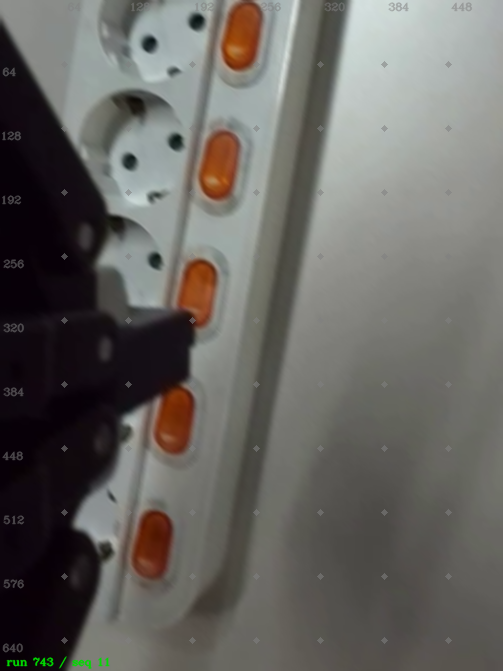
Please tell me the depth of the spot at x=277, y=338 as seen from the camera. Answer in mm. Somewhere near 297 mm.
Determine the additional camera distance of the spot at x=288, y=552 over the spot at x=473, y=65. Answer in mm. The spot at x=288, y=552 sits 46 mm further back.
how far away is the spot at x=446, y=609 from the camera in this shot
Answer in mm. Somewhere near 291 mm.
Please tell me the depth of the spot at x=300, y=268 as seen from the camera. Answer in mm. It's about 290 mm away.
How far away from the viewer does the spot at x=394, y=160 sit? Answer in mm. Its depth is about 274 mm.
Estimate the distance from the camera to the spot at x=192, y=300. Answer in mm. Its depth is about 266 mm.
